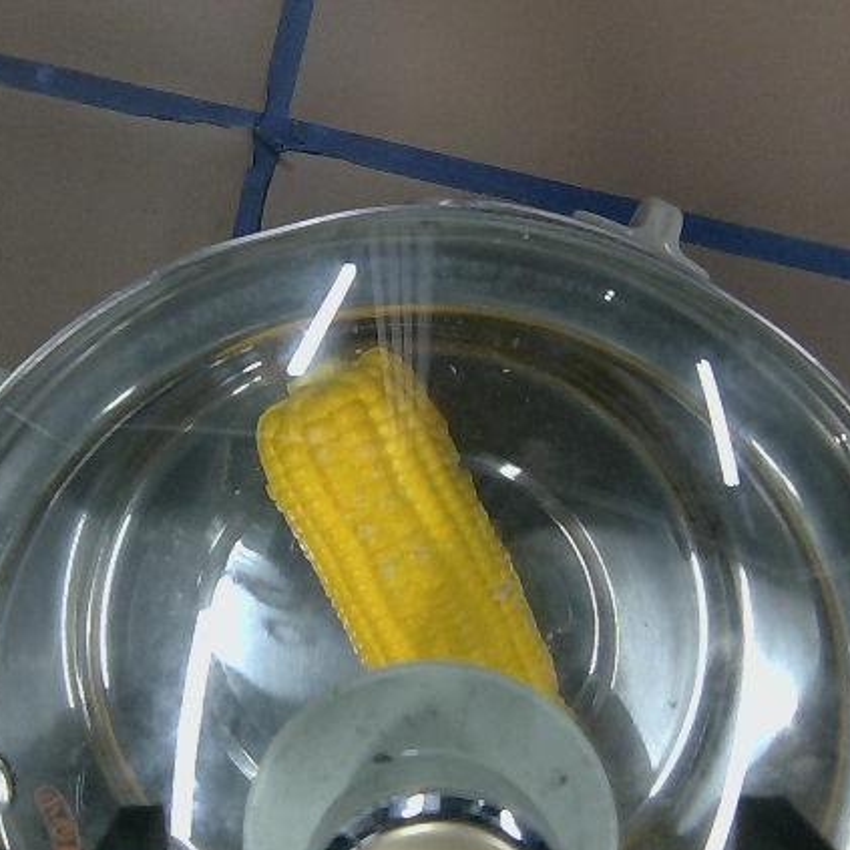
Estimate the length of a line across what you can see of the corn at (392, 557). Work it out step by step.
Actual span: about 4.7 cm
Endpoints: (326, 589), (484, 514)
Span in pixels = sqrt((484 - 326)^2 + (589 - 514)^2) = 175 px
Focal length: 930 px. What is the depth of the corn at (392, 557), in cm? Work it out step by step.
Distance = focal length * actual span / span in pixels = 930 * 4.7 / 175 = 25.0 cm
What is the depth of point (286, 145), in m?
0.32
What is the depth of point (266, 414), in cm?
24.0
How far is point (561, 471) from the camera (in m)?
0.28
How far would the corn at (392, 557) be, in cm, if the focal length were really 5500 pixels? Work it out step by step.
Distance = focal length * actual span / span in pixels = 5500 * 4.7 / 175 = 147.7 cm
